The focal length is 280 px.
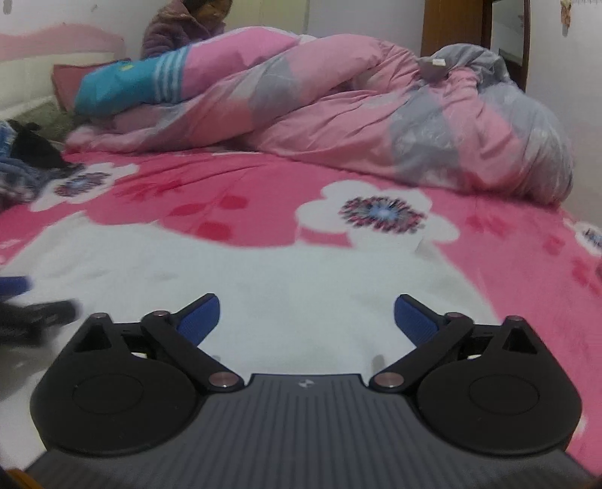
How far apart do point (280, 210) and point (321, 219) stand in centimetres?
5.9

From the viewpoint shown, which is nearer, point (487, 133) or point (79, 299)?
point (79, 299)

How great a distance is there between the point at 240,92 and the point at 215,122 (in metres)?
0.089

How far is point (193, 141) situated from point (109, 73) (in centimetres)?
38.2

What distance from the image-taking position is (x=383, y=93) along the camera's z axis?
2.190 feet

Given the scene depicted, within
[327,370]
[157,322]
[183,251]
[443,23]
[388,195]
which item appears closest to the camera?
[157,322]

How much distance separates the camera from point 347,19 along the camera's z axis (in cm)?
177.5

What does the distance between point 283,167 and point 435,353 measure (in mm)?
512

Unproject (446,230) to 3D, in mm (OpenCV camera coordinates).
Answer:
(207, -4, 378)

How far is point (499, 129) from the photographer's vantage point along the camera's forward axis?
0.483 m

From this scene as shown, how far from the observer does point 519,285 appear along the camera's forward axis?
264 millimetres

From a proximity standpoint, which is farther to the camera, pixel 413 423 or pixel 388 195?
pixel 388 195

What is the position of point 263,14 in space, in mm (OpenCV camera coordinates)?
(-311, -1602, 1587)

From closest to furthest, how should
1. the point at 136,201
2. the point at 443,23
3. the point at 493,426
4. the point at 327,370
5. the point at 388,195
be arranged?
the point at 493,426 < the point at 327,370 < the point at 136,201 < the point at 388,195 < the point at 443,23

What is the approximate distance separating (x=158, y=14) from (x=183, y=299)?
112.1cm

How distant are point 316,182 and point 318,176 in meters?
0.027

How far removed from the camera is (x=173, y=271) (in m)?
0.230

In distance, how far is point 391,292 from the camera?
0.224 meters

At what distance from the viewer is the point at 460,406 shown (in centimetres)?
4.3

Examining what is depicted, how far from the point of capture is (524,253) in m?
0.337

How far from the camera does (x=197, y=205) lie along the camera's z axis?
0.389 m

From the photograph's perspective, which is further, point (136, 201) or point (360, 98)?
point (360, 98)

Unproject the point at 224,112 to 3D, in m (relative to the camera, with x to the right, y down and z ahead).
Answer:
(-0.186, -0.273, 0.578)
